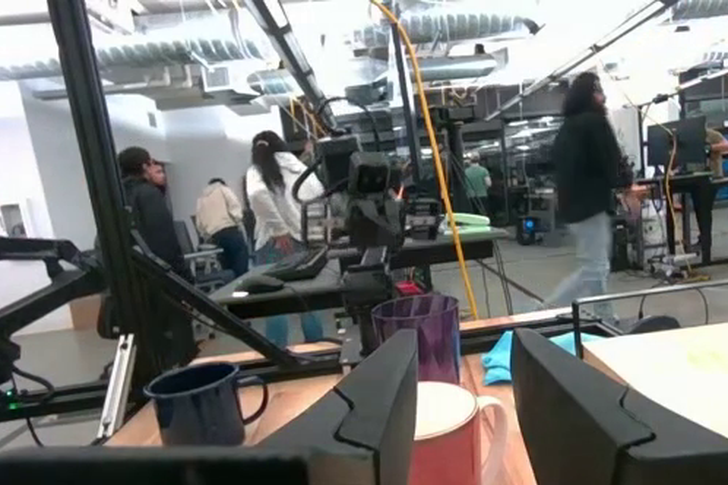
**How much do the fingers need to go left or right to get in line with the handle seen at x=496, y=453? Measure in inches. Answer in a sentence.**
Measured sideways from the fingers, the position of the handle seen at x=496, y=453 is 1.8 inches right.

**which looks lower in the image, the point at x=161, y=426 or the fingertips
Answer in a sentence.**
In the image, the point at x=161, y=426 appears lower than the fingertips.

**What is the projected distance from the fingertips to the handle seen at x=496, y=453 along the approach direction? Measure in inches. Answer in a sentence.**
Ignoring sideways offset, the handle seen at x=496, y=453 is ahead of the fingertips along the gripper's pointing direction by 8.5 inches.

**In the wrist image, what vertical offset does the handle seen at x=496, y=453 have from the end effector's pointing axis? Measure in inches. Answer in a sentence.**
In the gripper frame, the vertical correction needed to align with the handle seen at x=496, y=453 is 8.9 inches down.

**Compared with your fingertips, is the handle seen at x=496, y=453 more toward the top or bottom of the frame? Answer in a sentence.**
The handle seen at x=496, y=453 is nearer the bottom of the frame than the fingertips.

